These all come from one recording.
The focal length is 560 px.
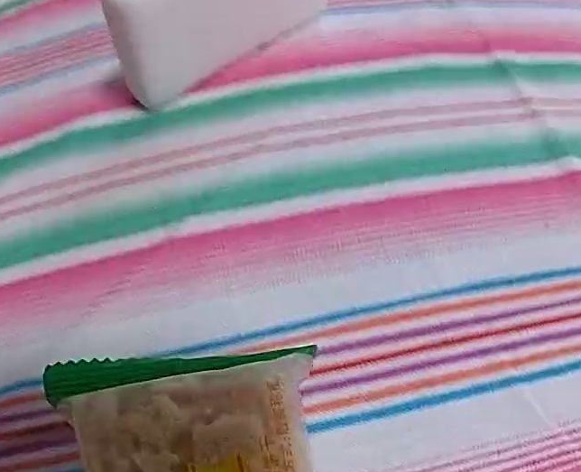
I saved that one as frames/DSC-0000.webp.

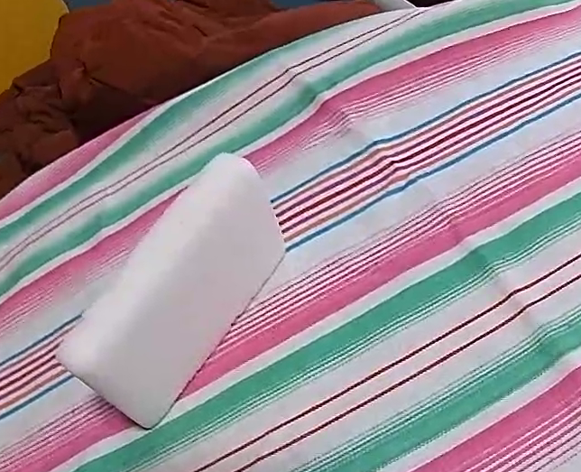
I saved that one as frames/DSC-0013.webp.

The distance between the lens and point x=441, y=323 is 20.1 cm.
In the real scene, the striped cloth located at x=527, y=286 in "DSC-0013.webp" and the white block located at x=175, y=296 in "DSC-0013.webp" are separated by 13.1 cm, point to point.
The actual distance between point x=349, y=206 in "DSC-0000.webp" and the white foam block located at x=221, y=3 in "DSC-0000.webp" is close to 9.2 cm.
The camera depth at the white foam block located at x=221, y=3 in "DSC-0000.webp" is 20.0 cm.
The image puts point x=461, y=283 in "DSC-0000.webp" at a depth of 16.8 cm.
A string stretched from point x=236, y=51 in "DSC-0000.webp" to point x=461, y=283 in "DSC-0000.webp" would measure 13.0 cm.
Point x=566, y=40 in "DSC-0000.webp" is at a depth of 24.4 cm.
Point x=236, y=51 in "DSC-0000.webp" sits 22.5 cm from the camera.
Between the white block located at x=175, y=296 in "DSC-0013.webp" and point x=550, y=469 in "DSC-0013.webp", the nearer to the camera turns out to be point x=550, y=469 in "DSC-0013.webp".
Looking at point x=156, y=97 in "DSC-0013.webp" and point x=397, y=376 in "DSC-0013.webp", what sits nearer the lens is point x=397, y=376 in "DSC-0013.webp".
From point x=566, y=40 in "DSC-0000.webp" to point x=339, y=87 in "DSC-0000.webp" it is 12.8 cm.
